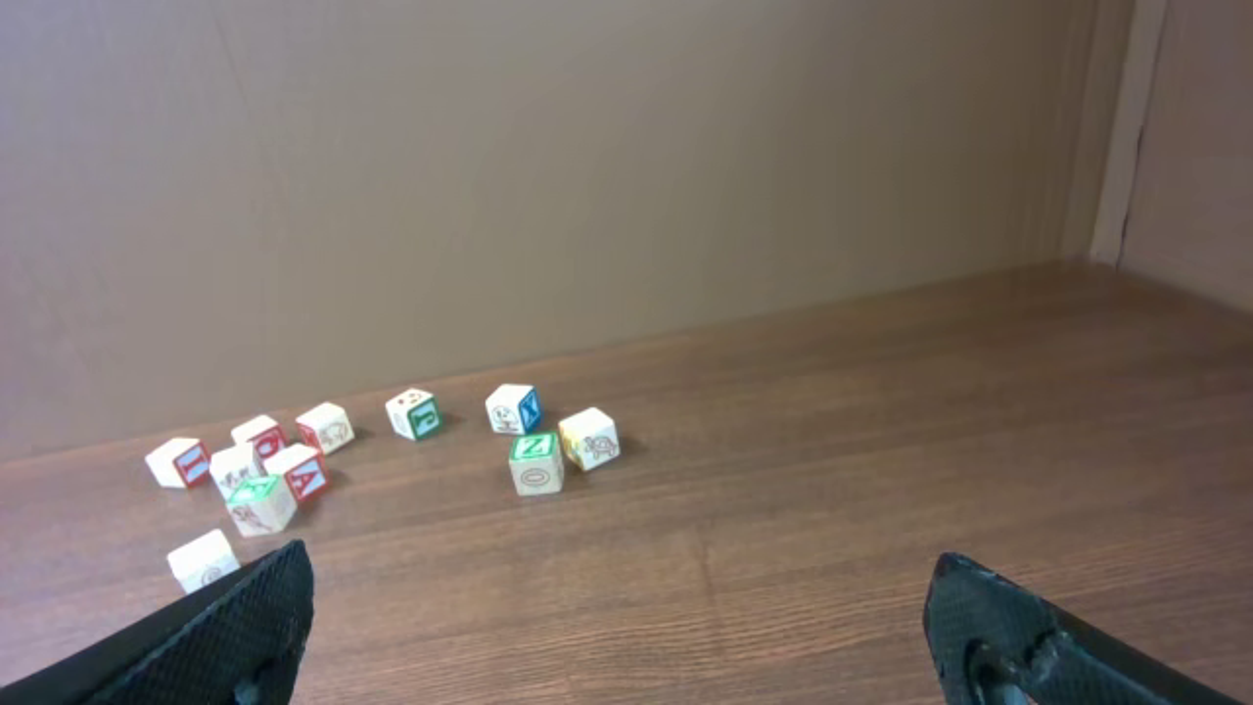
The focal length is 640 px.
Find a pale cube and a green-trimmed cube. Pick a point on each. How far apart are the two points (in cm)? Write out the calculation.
Pale cube: at (202, 561), depth ≈ 37.9 cm
Green-trimmed cube: at (537, 467), depth ≈ 42.8 cm
Difference in the image plane ≈ 20.2 cm
Depth difference = 42.8 − 37.9 = 4.9 cm
Distance = √(difference in the image plane² + depth difference²) = √(20.2² + 4.9²) = 20.8 cm
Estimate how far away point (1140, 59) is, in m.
0.573
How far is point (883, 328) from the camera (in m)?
0.585
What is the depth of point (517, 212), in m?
0.582
